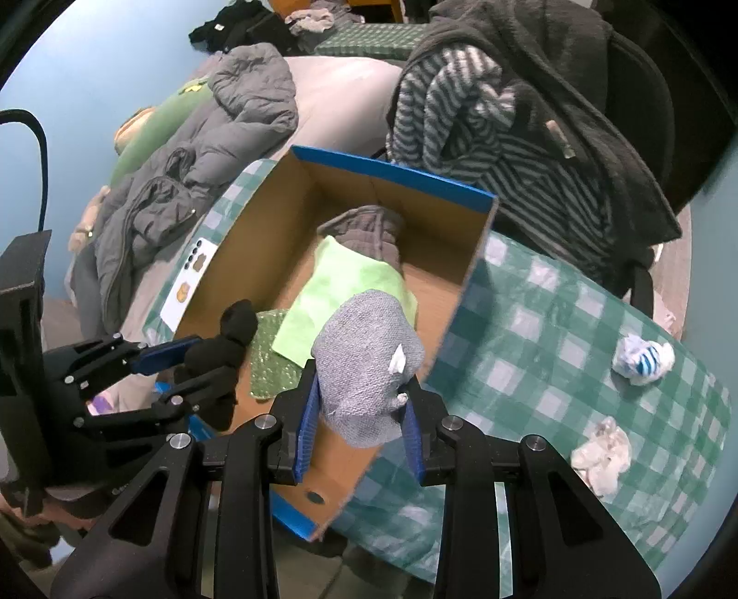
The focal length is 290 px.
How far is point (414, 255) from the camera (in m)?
0.313
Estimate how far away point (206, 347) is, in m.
0.167
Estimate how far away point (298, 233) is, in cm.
35.7
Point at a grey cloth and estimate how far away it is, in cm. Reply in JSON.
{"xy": [354, 348], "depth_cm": 10.1}
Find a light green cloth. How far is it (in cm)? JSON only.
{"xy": [344, 273], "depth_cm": 27.0}
